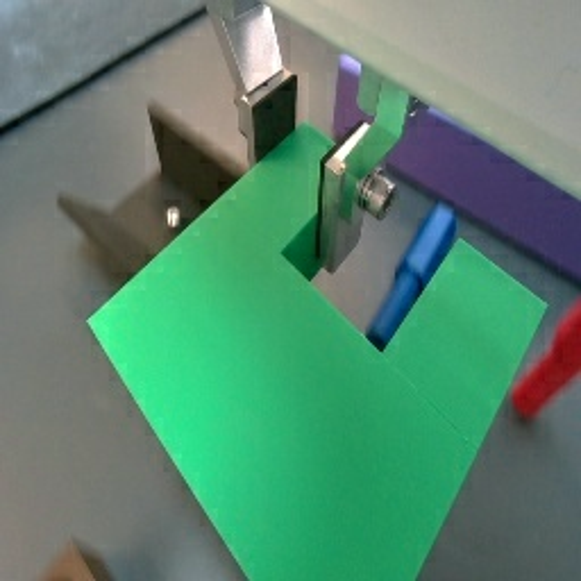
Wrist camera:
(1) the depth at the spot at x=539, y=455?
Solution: From the viewpoint of this photo, the spot at x=539, y=455 is 19.4cm away.
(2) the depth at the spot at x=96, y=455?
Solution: From the viewpoint of this photo, the spot at x=96, y=455 is 19.2cm away.
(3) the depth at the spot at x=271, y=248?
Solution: From the viewpoint of this photo, the spot at x=271, y=248 is 12.5cm away.
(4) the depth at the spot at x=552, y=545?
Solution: From the viewpoint of this photo, the spot at x=552, y=545 is 17.4cm away.
